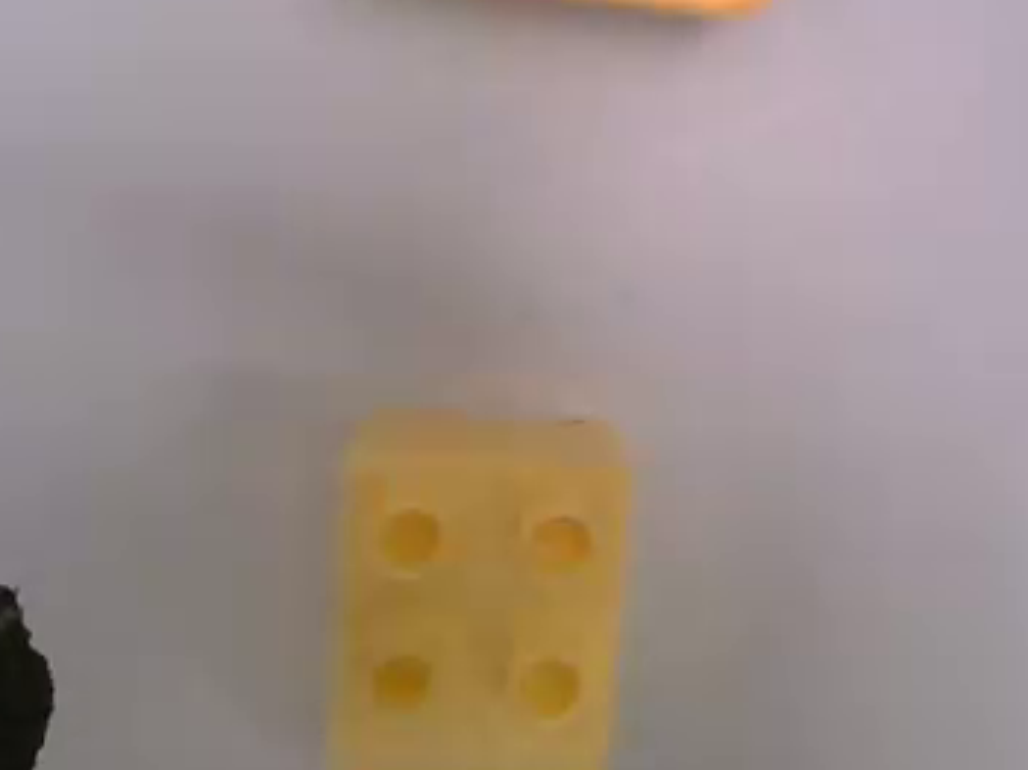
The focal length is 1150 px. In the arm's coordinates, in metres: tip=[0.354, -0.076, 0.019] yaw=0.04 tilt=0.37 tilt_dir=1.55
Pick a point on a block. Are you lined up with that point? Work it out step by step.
Block: at (486, 527)
Spot straight below the gripper: (584, 528)
Offset right in the picture ≈ -0.011 m
Offset up in the picture ≈ 0.000 m
Picture right, in the arm's axes = (cos(yaw), sin(yaw)) = (cos(0.04), sin(0.04)) = (0.999, 0.040)
Picture up, in the arm's axes = (-sin(yaw), cos(yaw)) = (-0.040, 0.999)
Move = offset right × picture right + offset up × picture up = -0.011 × (0.999, 0.040) + 0.000 × (-0.040, 0.999) = (-0.011, 0.000) m
Target = tip + move = (0.354, -0.076) + (-0.011, 0.000) = (0.343, -0.076) m
Length of the move = √((-0.011)² + 0.000²) = 0.011 m
Lined up (within 0.02 m)? 0.011 < 0.02, so yes
